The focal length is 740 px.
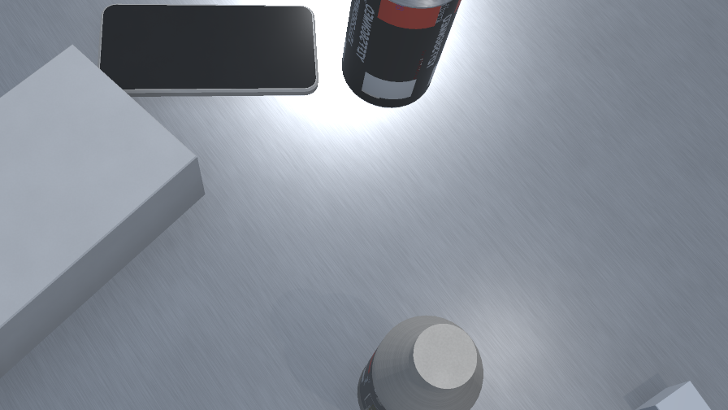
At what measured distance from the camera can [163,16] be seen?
1.720 feet

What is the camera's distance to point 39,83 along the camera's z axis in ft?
1.441

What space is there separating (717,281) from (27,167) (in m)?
0.446

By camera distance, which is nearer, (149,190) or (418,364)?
(418,364)

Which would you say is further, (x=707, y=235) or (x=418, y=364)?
(x=707, y=235)

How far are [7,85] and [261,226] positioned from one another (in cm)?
19.7

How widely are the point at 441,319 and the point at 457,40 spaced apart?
25.2cm

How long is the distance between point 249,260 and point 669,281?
28.1 centimetres

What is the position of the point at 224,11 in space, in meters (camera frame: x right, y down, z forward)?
(-0.100, -0.138, 0.532)

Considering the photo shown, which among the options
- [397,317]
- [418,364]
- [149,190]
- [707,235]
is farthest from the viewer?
[707,235]

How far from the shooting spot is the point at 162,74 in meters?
0.507

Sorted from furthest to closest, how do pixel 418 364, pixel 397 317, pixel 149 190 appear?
1. pixel 397 317
2. pixel 149 190
3. pixel 418 364

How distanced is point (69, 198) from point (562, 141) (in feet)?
1.089

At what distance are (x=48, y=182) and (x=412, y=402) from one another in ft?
0.771

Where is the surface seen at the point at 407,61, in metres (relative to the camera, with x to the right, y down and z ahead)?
(0.027, -0.090, 0.468)

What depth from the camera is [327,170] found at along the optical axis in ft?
1.651

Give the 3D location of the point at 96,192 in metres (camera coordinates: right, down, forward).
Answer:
(-0.151, -0.007, 0.418)

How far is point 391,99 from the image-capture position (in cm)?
51.2

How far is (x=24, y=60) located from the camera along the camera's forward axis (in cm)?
50.8

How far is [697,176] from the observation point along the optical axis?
21.07 inches

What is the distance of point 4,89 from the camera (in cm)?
49.8

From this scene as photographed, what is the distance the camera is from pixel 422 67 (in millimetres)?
482
